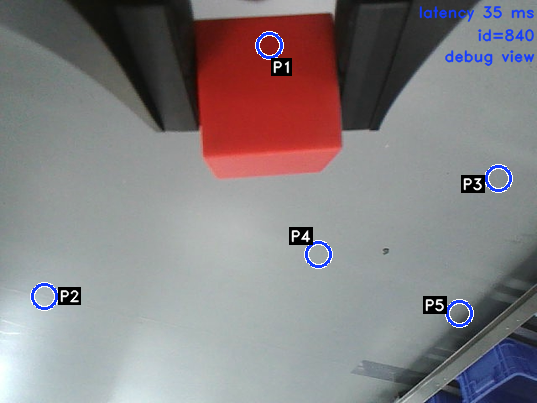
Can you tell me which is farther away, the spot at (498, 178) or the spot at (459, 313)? the spot at (459, 313)
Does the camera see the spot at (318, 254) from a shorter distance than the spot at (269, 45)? no
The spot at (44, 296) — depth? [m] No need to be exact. approximately 1.7m
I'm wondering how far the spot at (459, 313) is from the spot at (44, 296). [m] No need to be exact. approximately 1.7m
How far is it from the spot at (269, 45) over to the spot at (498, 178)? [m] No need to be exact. approximately 1.4m
